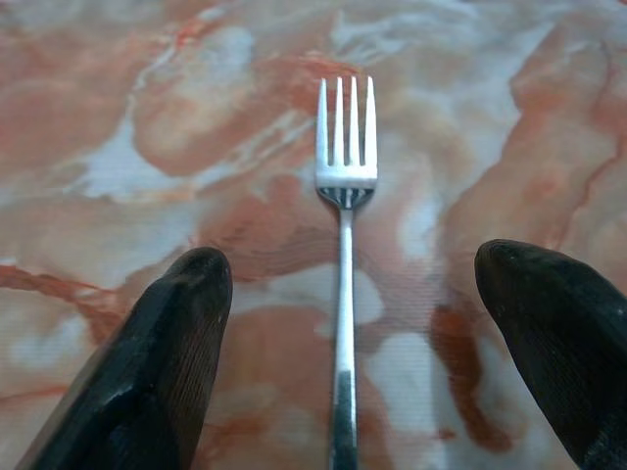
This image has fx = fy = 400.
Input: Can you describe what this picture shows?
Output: A metal fork lies on a marble-patterned surface in shades of reddish-brown, cream and grey, with two dark gripper fingers reaching in from the lower left and right.
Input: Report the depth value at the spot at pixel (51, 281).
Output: 12.5 cm
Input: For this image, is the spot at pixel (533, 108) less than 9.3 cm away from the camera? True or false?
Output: false
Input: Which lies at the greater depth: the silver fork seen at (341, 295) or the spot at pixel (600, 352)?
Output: the silver fork seen at (341, 295)
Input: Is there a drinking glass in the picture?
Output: No, there is no drinking glass in view.
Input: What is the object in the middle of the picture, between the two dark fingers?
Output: It is a fork.
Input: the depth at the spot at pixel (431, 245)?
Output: 12.5 cm
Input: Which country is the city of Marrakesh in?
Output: Morocco
